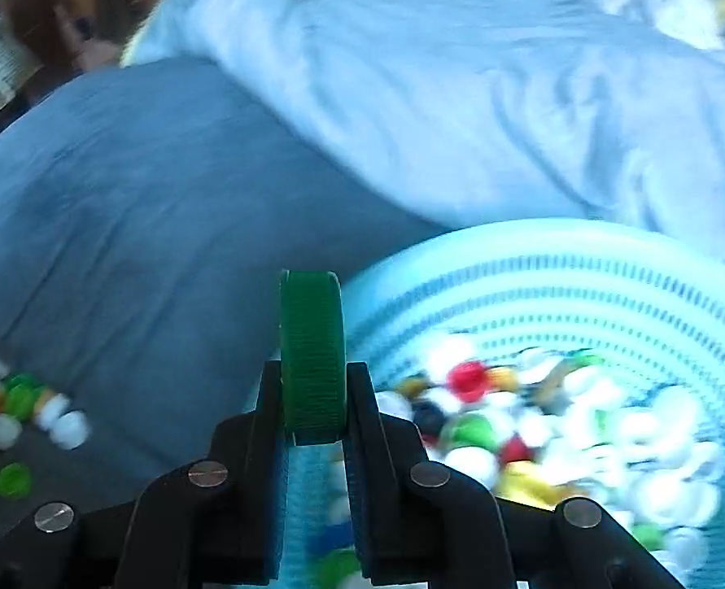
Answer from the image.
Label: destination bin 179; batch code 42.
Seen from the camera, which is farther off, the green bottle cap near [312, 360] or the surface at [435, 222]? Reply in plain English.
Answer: The surface at [435, 222] is the farther one.
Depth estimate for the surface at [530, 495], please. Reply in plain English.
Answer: It's 10.4 inches away.
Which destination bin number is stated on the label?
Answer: Bin 179
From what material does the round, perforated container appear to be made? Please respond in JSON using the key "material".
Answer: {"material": "plastic"}
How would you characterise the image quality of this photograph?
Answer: The image is somewhat blurry, with pale, overexposed areas.
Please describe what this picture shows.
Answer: A black two-fingered gripper holds a ridged green cap beside a light blue basket of assorted caps, with blue fabric in the background and a few more caps lying at the left.
